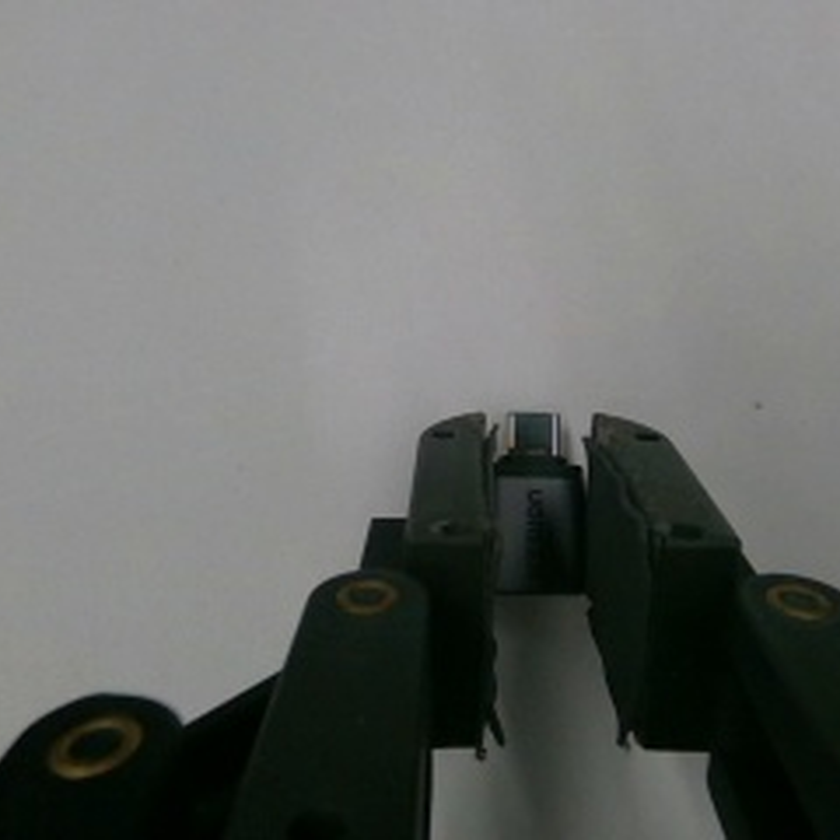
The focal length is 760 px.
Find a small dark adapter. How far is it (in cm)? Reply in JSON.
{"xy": [537, 481], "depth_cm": 8.8}
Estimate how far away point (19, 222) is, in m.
0.131
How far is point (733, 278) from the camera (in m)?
0.124
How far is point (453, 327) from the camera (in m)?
0.123
